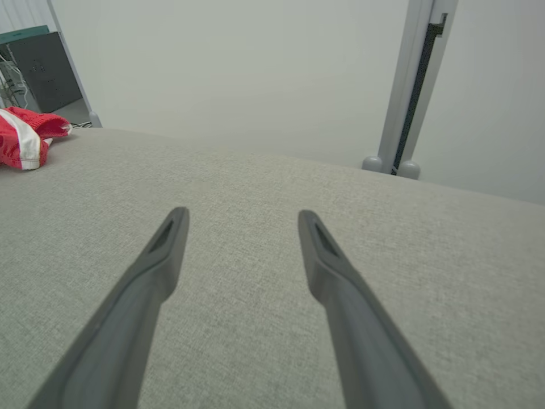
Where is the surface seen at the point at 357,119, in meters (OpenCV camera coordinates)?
(0.170, -0.173, 0.574)

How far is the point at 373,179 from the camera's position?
320 millimetres

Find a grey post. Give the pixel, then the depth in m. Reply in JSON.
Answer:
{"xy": [407, 84], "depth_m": 0.508}

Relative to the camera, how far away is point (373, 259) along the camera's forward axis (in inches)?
8.45

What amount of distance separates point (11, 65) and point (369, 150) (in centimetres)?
203.4

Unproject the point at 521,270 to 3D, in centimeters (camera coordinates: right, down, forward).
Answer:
(17.9, 4.7, 21.1)

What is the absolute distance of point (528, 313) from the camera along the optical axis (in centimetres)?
18.1

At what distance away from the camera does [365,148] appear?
601 millimetres

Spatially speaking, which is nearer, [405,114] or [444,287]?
[444,287]

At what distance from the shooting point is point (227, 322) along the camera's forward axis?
0.566ft

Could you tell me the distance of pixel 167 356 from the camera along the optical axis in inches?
6.16

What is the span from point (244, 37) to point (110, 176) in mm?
426

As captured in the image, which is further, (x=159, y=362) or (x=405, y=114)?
(x=405, y=114)

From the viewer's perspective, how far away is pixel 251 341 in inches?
6.44

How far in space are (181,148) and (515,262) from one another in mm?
388

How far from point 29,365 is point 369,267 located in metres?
0.233

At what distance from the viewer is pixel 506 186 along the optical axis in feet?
1.748

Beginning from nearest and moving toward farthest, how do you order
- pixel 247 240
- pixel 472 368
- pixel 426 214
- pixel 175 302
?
pixel 472 368, pixel 175 302, pixel 247 240, pixel 426 214
